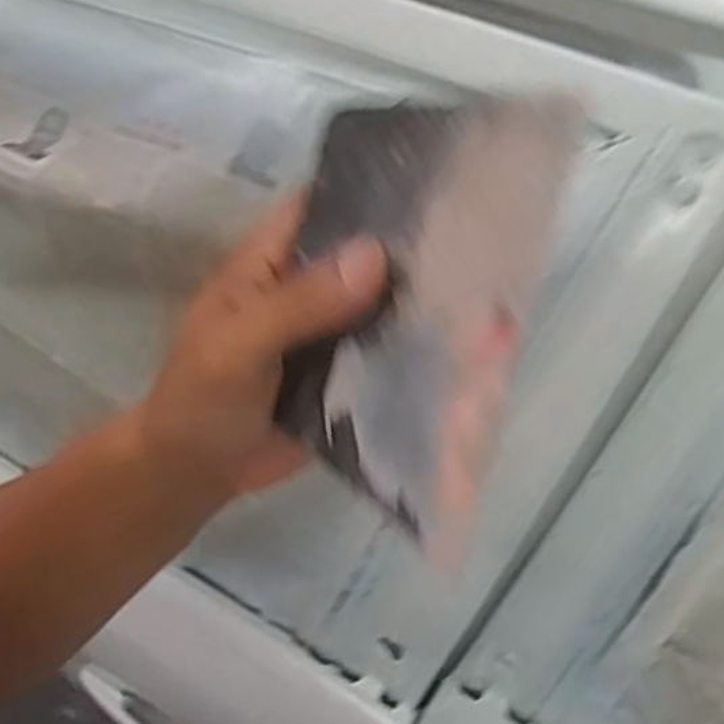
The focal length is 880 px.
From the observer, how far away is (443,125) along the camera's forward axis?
270 millimetres

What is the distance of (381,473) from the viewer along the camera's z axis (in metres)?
0.291

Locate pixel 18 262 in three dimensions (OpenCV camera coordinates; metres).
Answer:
(-0.205, -0.059, 0.525)

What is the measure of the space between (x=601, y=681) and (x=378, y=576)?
139mm

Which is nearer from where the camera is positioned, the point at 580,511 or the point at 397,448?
the point at 397,448

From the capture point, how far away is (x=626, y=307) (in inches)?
14.25

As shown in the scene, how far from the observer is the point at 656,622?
0.459 metres

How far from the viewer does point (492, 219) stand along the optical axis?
25.7 centimetres

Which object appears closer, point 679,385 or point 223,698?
point 679,385

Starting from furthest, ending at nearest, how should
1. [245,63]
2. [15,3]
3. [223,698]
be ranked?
1. [223,698]
2. [15,3]
3. [245,63]

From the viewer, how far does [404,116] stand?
0.281 m

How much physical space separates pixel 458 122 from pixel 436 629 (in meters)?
0.339

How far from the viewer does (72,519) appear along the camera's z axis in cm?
36.5

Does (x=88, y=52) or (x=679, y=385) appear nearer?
(x=679, y=385)

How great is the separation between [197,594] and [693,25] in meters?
0.478

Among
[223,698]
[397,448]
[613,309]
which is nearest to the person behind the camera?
[397,448]

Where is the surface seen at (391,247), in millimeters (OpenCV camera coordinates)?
(10, -37, 284)

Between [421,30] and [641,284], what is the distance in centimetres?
14.0

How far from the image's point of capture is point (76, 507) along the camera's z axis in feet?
1.187

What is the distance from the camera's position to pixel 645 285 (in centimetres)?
35.6

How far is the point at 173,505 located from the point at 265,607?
0.868 ft

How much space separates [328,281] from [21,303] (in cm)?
33.7

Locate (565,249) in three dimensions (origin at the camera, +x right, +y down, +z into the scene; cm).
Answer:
(8.3, -4.6, 36.0)
